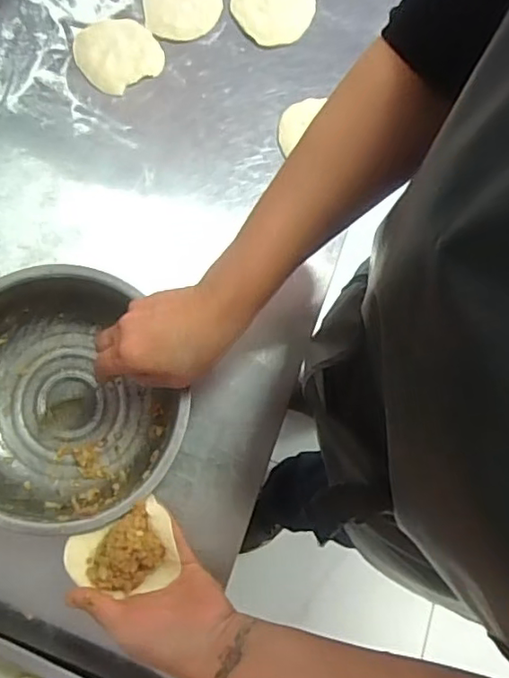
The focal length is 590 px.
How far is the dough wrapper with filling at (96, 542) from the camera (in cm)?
48.5
